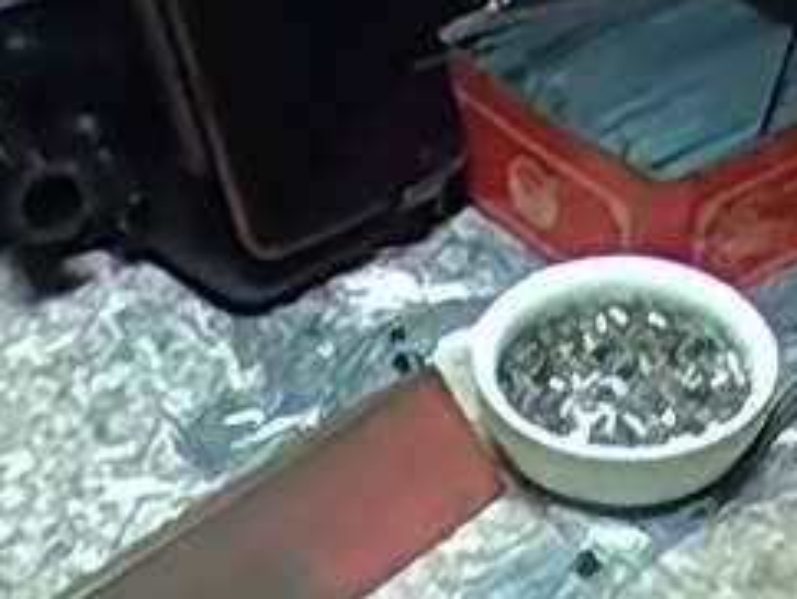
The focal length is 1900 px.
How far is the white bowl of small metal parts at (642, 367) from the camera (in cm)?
46.4
